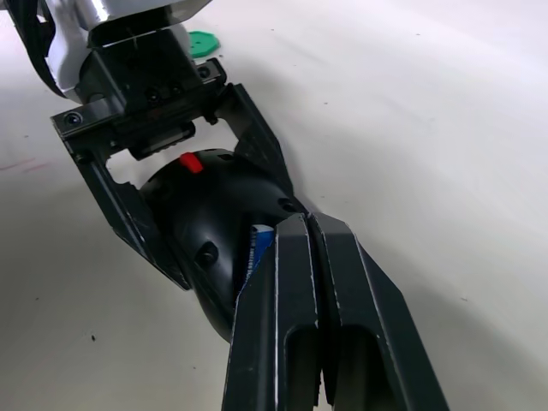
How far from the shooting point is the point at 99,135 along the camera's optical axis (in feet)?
0.447

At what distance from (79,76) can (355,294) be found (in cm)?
15.4

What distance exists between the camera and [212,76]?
0.521 ft

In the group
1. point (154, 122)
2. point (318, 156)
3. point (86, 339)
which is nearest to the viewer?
point (86, 339)

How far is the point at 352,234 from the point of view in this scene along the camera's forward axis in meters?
0.077

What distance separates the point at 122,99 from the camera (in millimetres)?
133

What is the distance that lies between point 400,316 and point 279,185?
0.100 m

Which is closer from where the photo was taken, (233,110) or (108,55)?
(108,55)

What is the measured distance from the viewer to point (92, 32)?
0.413ft

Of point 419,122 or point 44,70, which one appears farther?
point 419,122

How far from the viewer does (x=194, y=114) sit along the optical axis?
16.8cm

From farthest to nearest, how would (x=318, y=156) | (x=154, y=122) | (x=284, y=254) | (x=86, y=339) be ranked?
(x=318, y=156) > (x=154, y=122) > (x=86, y=339) > (x=284, y=254)

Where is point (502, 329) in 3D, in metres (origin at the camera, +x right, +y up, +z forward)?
(0.086, -0.048, 0.125)

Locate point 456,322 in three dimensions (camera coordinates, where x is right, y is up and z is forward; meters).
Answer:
(0.070, -0.046, 0.127)

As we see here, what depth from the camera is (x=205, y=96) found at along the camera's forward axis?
160 millimetres

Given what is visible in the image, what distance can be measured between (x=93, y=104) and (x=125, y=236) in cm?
5.5

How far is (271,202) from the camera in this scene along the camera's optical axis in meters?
0.141

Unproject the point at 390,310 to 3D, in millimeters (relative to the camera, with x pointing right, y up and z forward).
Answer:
(21, -20, 61)

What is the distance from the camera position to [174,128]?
167mm

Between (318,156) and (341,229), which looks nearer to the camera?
(341,229)

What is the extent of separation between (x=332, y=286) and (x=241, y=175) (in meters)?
0.093

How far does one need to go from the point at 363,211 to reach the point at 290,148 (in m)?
0.058

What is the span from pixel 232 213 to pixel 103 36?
8.6 centimetres
